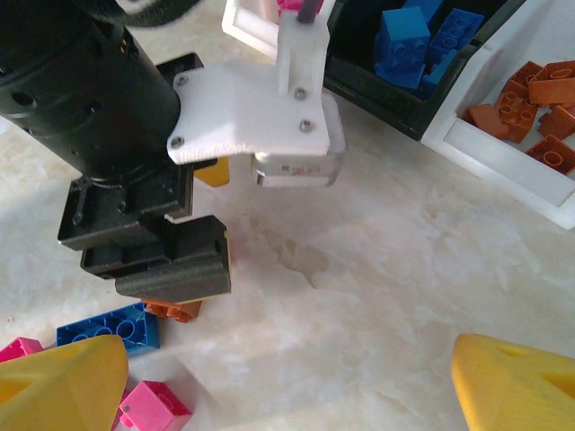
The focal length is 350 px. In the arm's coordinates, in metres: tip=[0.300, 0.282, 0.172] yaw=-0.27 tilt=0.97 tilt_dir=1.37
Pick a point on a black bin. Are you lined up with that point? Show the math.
Black bin: at (352, 78)
Where the gripper would land if lowered vertically: (315, 390)
Gap right in the image ≈ 0.045 m
Gap up in the image ≈ 0.236 m
Image right, in the arm's axes = (cos(yaw), sin(yaw)) = (cos(-0.27), sin(-0.27)) = (0.964, -0.267)
Image up, in the arm's axes = (-sin(yaw), cos(yaw)) = (0.267, 0.964)
Move = gap right × image right + gap up × image up = 0.045 × (0.964, -0.267) + 0.236 × (0.267, 0.964) = (0.106, 0.215) m
Target = tip + move = (0.300, 0.282) + (0.106, 0.215) = (0.406, 0.497) m
Length of the move = √(0.106² + 0.215²) = 0.240 m
Lined up (within 0.02 m)? 0.240 ≥ 0.02, so no
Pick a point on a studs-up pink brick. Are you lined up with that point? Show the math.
Studs-up pink brick: at (150, 409)
Where the gripper would land if lowered vertically: (315, 390)
Gap right in the image ≈ -0.098 m
Gap up in the image ≈ -0.010 m
Image right, in the arm's axes = (cos(yaw), sin(yaw)) = (cos(-0.27), sin(-0.27)) = (0.964, -0.267)
Image up, in the arm's axes = (-sin(yaw), cos(yaw)) = (0.267, 0.964)
Move = gap right × image right + gap up × image up = -0.098 × (0.964, -0.267) + (-0.010) × (0.267, 0.964) = (-0.097, 0.017) m
Target = tip + move = (0.300, 0.282) + (-0.097, 0.017) = (0.203, 0.299) m
Length of the move = √((-0.097)² + 0.017²) = 0.098 m
Lined up (within 0.02 m)? 0.098 ≥ 0.02, so no
